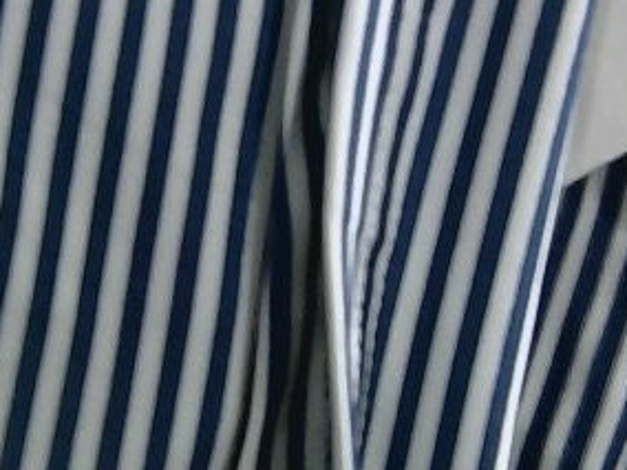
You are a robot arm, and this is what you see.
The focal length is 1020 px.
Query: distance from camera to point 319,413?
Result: Approximately 13.9 centimetres.
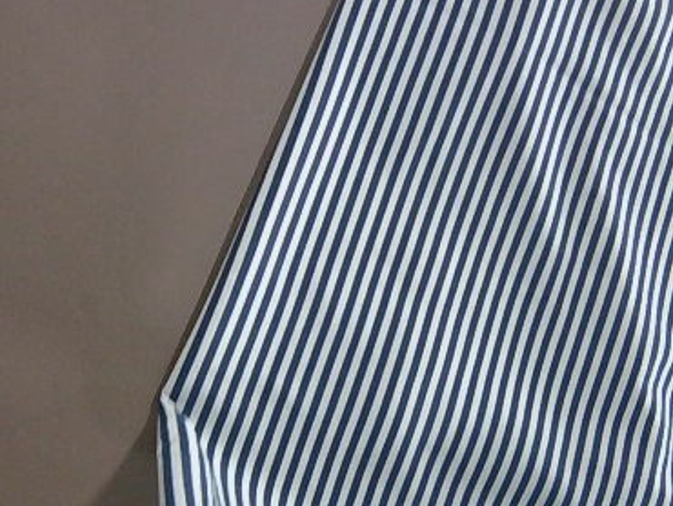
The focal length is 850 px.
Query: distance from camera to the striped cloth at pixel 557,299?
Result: Approximately 33.4 centimetres.
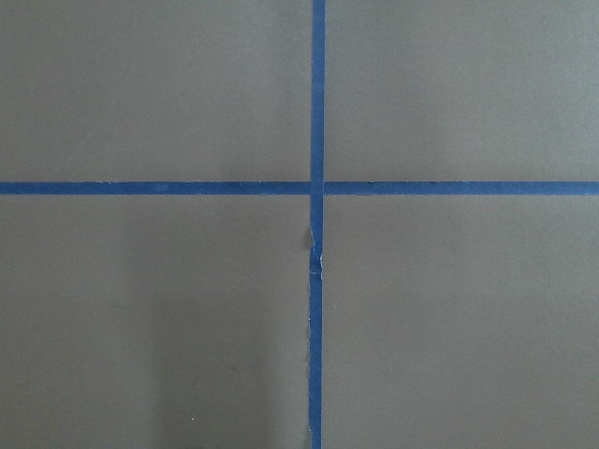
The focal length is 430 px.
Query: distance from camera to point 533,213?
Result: Approximately 32.7 centimetres.
